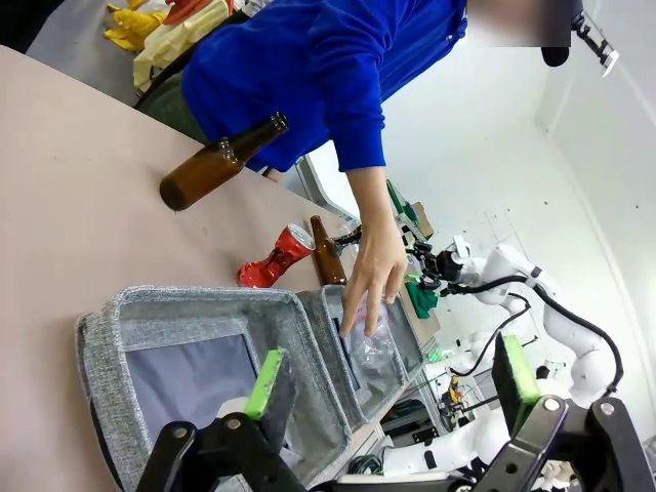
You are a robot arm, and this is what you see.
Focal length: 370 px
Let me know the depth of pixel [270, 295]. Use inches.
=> approximately 17.2 inches
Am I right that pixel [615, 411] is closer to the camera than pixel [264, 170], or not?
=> yes
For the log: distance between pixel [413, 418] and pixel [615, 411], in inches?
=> approximately 94.2 inches
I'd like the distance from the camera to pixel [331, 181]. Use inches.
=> approximately 56.1 inches
